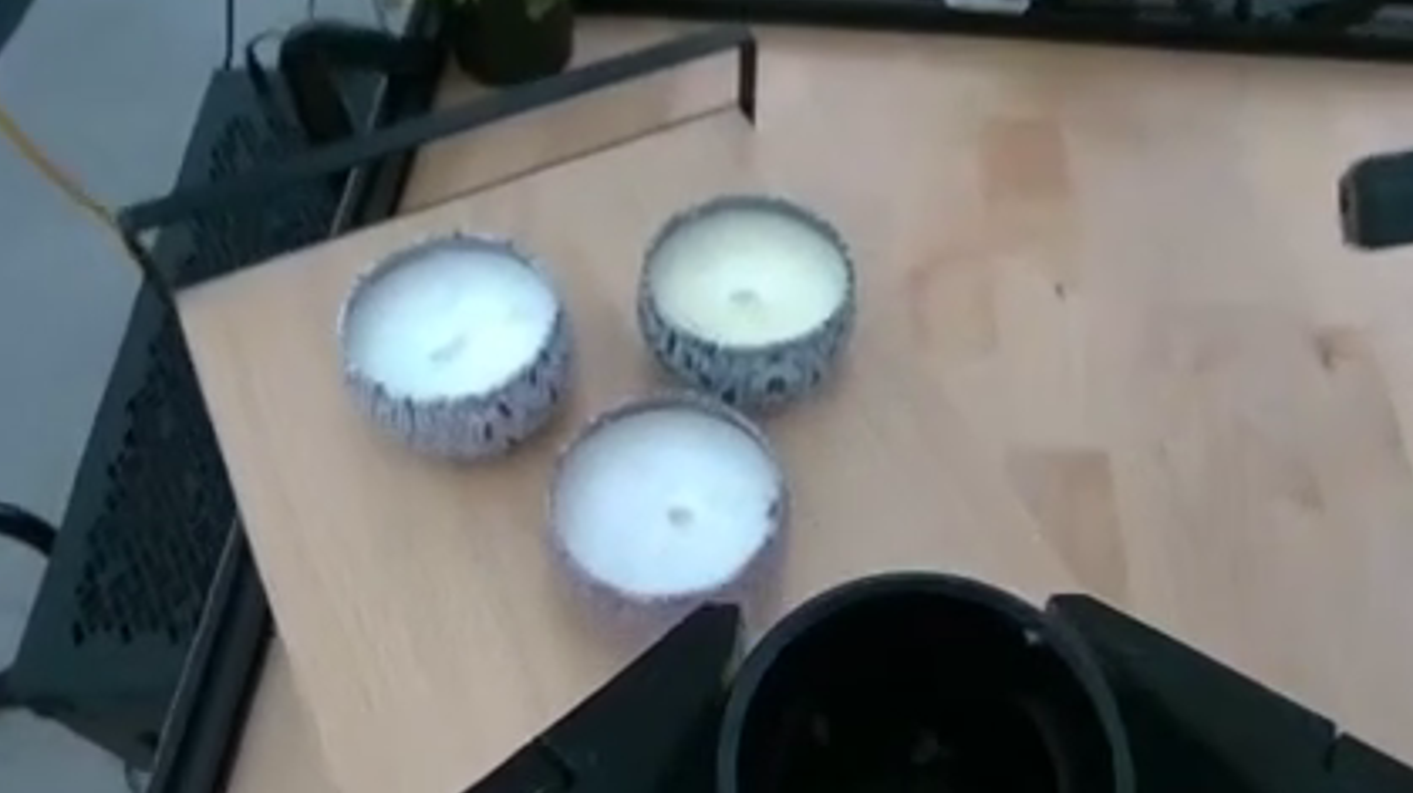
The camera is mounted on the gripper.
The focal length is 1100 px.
the candle stick holder near (456, 339) breadth (m): 0.059
